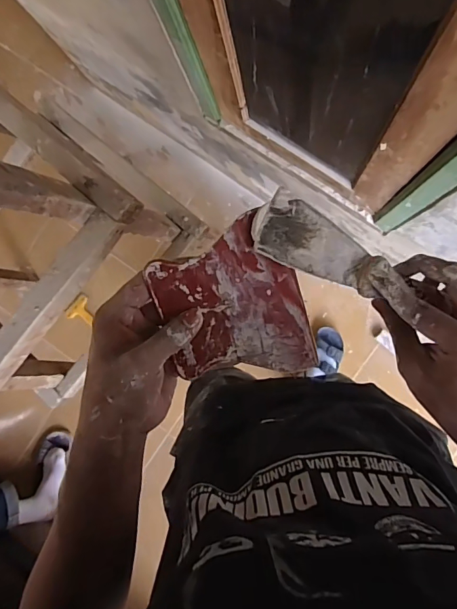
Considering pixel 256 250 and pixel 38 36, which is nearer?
pixel 256 250

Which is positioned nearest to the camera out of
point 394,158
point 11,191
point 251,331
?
point 251,331

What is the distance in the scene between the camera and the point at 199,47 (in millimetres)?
664

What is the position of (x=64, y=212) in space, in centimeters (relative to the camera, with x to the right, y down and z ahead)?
(-24.1, -13.5, 62.9)

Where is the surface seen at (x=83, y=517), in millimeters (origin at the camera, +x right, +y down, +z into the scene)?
(-108, 159, 319)

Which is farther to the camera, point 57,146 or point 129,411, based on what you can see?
point 57,146

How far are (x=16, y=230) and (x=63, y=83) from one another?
0.55 m

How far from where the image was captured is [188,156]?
143.6 centimetres

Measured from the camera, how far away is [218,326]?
32.1cm

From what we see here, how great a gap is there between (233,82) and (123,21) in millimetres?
222

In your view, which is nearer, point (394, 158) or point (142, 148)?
point (394, 158)

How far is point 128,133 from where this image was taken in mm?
1458

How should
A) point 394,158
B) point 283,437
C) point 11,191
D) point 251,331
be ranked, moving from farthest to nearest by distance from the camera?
point 394,158 → point 11,191 → point 283,437 → point 251,331

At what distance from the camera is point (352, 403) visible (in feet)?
1.69

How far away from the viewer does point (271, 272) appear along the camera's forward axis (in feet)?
1.03

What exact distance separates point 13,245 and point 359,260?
1548 mm

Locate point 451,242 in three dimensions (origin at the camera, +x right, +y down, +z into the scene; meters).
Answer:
(0.376, -0.105, 0.724)

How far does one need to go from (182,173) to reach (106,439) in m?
1.29

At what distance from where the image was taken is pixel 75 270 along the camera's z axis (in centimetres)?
69.1

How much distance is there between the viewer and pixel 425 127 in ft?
1.60

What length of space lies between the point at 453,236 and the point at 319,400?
0.39 m

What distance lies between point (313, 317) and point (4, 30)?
145.5cm

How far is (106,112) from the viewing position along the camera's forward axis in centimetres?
147.9
